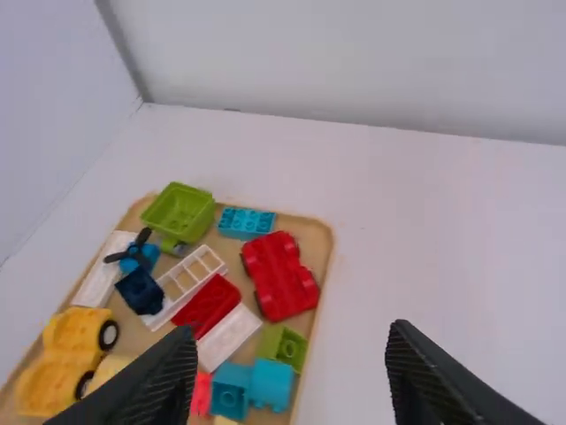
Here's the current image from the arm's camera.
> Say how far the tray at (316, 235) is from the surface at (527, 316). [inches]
8.8 inches.
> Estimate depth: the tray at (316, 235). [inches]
15.8 inches.
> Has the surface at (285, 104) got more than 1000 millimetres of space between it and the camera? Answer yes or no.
No.
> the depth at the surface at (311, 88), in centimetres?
52.5 centimetres.
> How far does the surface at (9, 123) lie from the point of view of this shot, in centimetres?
40.2 centimetres.
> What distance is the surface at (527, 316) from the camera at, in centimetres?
32.5 centimetres.
